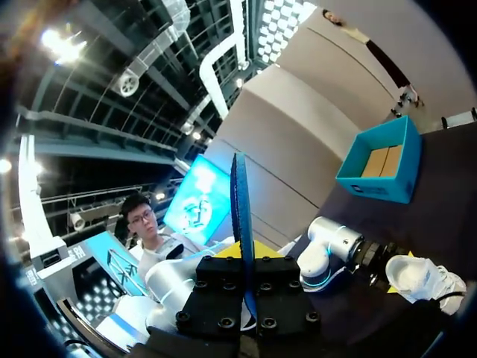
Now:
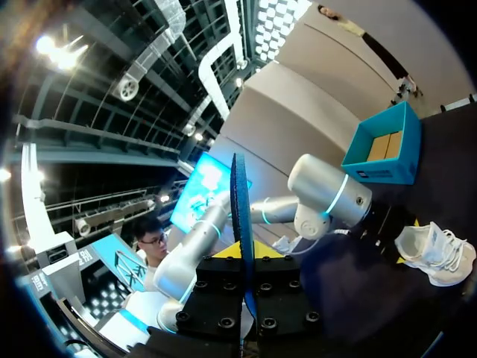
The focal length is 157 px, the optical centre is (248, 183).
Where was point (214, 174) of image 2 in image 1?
[208, 177]
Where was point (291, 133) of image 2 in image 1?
[288, 138]
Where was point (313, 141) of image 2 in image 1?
[309, 147]
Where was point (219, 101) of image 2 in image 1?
[218, 101]
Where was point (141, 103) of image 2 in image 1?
[140, 99]
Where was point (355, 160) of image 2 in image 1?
[350, 174]
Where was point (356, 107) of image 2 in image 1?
[356, 114]
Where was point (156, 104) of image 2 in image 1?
[157, 99]
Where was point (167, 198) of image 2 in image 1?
[162, 195]
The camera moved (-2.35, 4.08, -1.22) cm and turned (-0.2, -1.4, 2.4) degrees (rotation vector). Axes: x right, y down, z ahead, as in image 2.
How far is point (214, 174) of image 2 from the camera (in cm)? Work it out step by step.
Same point in image 1: (208, 177)
Lens distortion: small
Without the rotation = (208, 177) rotated by (0.2, 1.4, -2.4) degrees = (212, 178)
Parallax in y = 178 - 174 = 4 px, too small to triangulate
Depth by eye ≈ 171.2 cm
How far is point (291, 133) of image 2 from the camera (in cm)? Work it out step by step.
Same point in image 1: (288, 138)
Lens distortion: small
Without the rotation = (288, 138) rotated by (0.2, 1.4, -2.4) degrees = (290, 135)
Parallax in y = 135 - 133 = 2 px, too small to triangulate
Depth by eye ≈ 169.1 cm
